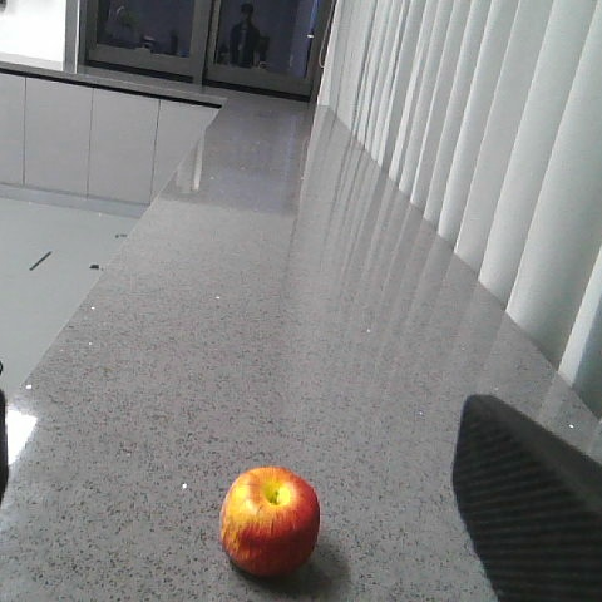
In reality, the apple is 2.7 in wide.
